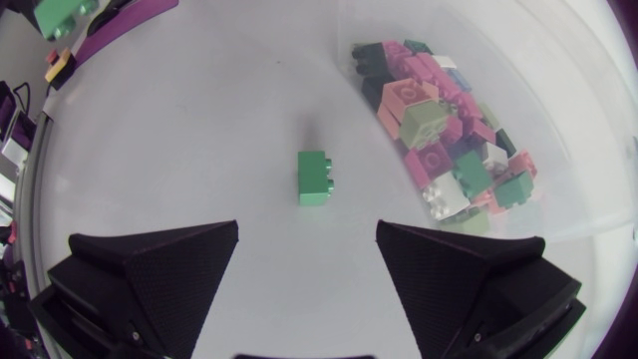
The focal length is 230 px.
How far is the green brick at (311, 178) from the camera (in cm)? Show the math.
Real span ≈ 1.9 cm
Edge pixels: (298, 178), (327, 178)
Apparent span = 327 - 298 = 29 px
Distance = focal length × real span / apparent span = 230 × 1.9 / 29 = 15.1 cm
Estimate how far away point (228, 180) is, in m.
0.181
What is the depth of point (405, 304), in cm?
7.9
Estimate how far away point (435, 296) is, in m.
0.061
